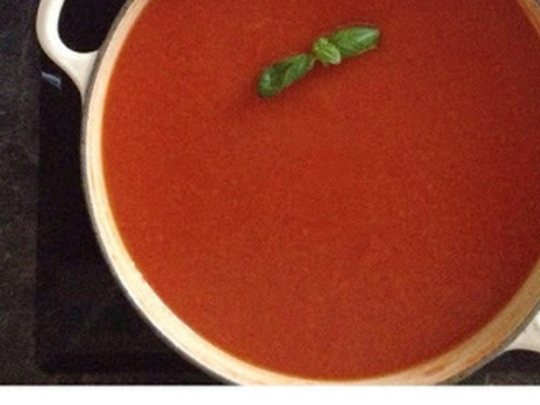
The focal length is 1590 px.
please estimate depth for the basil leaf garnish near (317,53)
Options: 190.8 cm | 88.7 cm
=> 88.7 cm
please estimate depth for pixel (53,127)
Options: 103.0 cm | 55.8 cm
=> 103.0 cm
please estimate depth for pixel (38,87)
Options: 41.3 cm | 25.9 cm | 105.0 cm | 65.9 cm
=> 105.0 cm
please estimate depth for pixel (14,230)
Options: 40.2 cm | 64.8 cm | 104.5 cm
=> 104.5 cm
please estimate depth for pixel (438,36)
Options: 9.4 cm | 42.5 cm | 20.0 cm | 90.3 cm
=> 90.3 cm
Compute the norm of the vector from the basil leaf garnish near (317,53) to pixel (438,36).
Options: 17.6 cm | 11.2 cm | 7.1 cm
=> 7.1 cm
